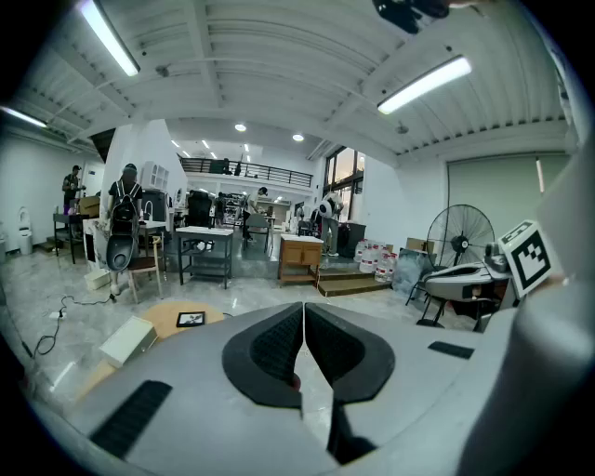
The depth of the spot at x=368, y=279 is 246 centimetres.
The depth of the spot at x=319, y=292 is 202 centimetres.
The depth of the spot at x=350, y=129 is 219 centimetres.
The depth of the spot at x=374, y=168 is 360 centimetres.
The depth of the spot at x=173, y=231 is 354 centimetres.
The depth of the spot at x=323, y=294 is 196 centimetres.
